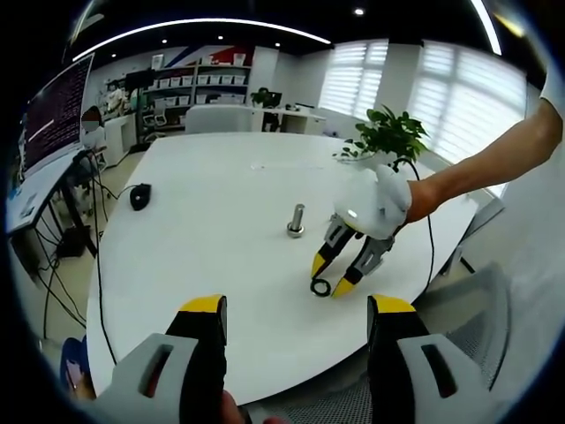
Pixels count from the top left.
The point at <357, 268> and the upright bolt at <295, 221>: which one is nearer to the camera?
point at <357, 268>
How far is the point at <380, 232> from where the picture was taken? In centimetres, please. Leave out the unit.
18.3
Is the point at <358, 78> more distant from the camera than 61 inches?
yes
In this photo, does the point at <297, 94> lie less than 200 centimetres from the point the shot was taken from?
no
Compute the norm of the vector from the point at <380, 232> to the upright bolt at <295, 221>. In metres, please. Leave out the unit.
0.196
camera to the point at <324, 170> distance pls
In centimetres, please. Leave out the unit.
72.7
